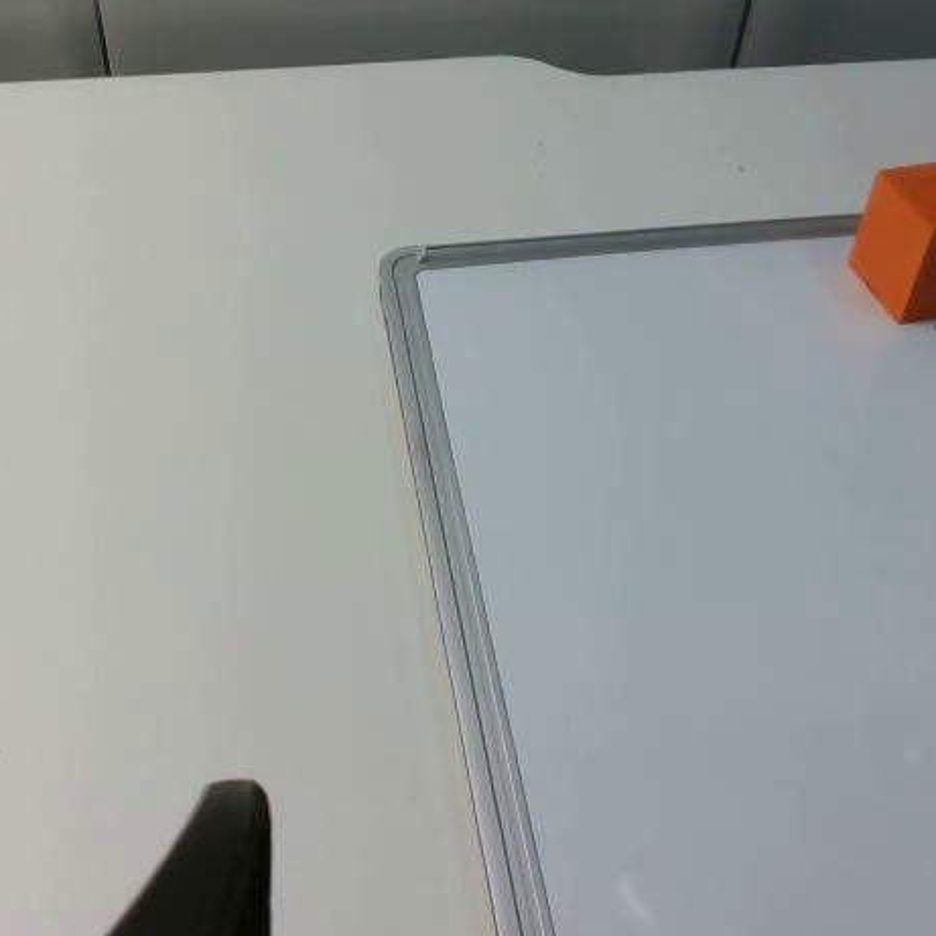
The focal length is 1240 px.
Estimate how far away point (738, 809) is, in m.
0.41
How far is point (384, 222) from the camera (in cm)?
63.6
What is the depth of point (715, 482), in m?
0.50
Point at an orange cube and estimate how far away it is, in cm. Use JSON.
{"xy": [916, 238], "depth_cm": 53.8}
